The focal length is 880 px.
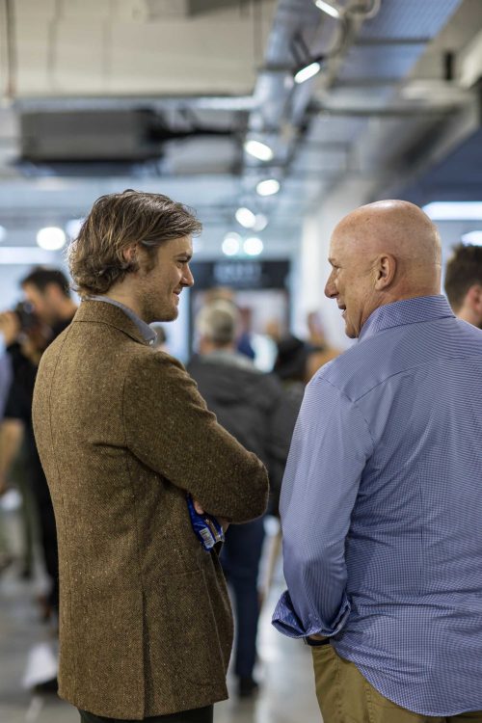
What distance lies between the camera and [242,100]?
5.73m

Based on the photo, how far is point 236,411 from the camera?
377cm

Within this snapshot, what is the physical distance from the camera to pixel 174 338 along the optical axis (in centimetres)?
1748

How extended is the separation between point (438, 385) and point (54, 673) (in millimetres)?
3318

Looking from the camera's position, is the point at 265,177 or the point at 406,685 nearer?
the point at 406,685

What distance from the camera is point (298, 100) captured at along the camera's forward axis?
20.7 feet

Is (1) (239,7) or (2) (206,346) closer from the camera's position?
(2) (206,346)

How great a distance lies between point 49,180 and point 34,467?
779cm

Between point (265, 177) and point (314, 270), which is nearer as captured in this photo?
point (265, 177)

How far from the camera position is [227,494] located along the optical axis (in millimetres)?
1657

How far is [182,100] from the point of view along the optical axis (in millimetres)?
5184

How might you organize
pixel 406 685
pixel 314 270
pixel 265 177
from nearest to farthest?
pixel 406 685, pixel 265 177, pixel 314 270

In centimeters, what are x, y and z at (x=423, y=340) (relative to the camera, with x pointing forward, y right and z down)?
(156, 33, -4)

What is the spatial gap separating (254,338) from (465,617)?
1351 centimetres

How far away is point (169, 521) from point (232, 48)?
403 cm

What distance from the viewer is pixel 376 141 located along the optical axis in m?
9.31

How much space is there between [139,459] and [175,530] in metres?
0.15

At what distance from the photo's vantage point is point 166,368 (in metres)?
1.60

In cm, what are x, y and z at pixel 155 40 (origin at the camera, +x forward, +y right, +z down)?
(496, -48, -182)

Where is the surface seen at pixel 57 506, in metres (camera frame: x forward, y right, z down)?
(1.73, -0.36, 0.29)

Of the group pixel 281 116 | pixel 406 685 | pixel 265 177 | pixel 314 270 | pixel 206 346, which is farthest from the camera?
pixel 314 270

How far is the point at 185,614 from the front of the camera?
1627 mm

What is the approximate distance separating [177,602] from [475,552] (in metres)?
0.54
